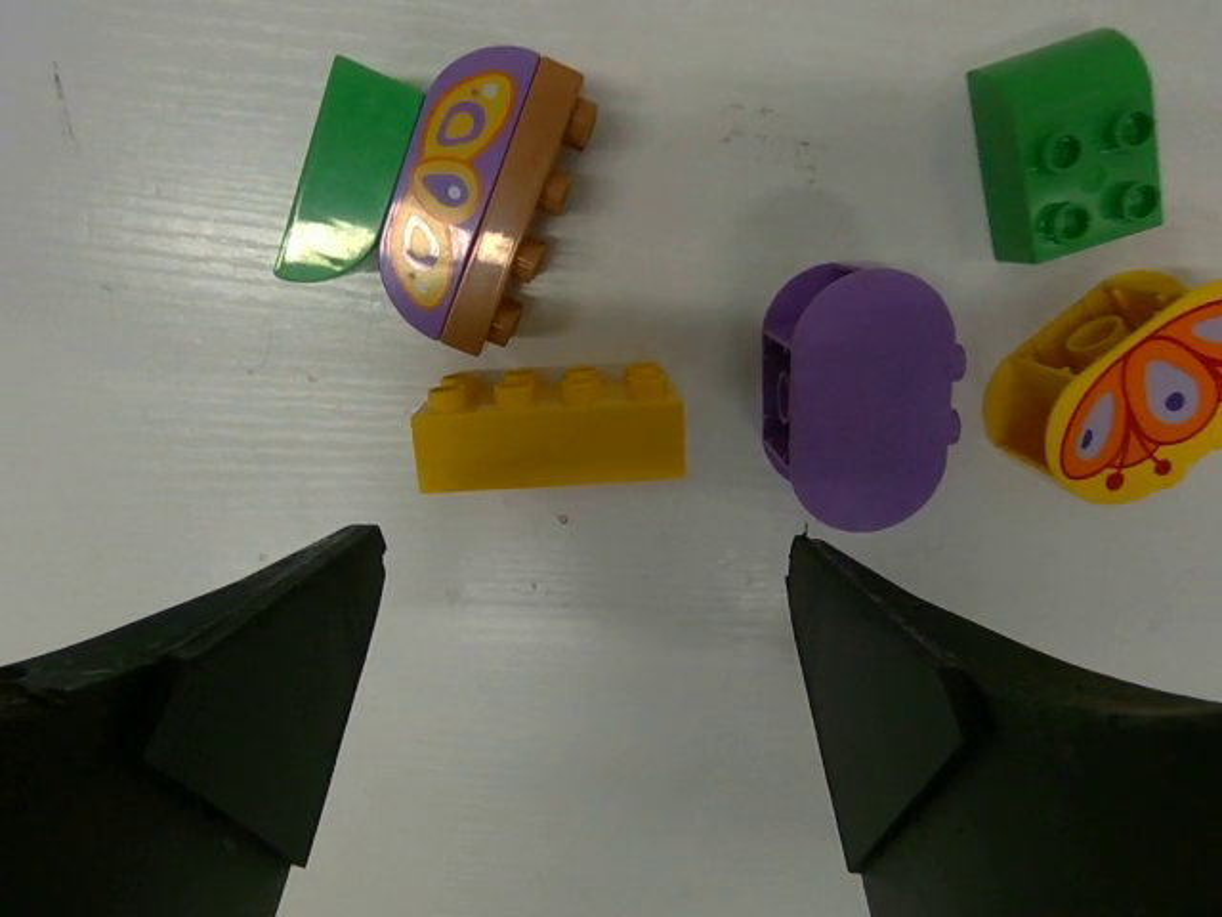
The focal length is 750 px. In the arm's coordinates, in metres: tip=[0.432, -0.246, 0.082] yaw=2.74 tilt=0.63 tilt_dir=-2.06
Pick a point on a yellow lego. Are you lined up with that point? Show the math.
Yellow lego: at (524, 428)
Spot straight below the gripper: (578, 501)
Offset right in the image ≈ -0.012 m
Offset up in the image ≈ 0.018 m
Image right, in the arm's axes = (cos(yaw), sin(yaw)) = (cos(2.74), sin(2.74)) = (-0.920, 0.391)
Image up, in the arm's axes = (-sin(yaw), cos(yaw)) = (-0.391, -0.920)
Move = offset right × image right + offset up × image up = -0.012 × (-0.920, 0.391) + 0.018 × (-0.391, -0.920) = (0.004, -0.021) m
New position = tip + move = (0.432, -0.246) + (0.004, -0.021) = (0.436, -0.267) m
Distance to move = √(0.004² + (-0.021)²) = 0.021 m
Lined up (within 0.02 m)? 0.021 ≥ 0.02, so no
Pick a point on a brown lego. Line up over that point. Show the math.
Brown lego: at (558, 119)
Spot straight below the gripper: (578, 501)
Offset right in the image ≈ -0.003 m
Offset up in the image ≈ 0.084 m
Image right, in the arm's axes = (cos(yaw), sin(yaw)) = (cos(2.74), sin(2.74)) = (-0.920, 0.391)
Image up, in the arm's axes = (-sin(yaw), cos(yaw)) = (-0.391, -0.920)
Move = offset right × image right + offset up × image up = -0.003 × (-0.920, 0.391) + 0.084 × (-0.391, -0.920) = (-0.030, -0.078) m
New position = tip + move = (0.432, -0.246) + (-0.030, -0.078) = (0.402, -0.324) m
Distance to move = √((-0.030)² + (-0.078)²) = 0.084 m
Lined up to begin with (within 0.02 m)? 0.084 ≥ 0.02, so no
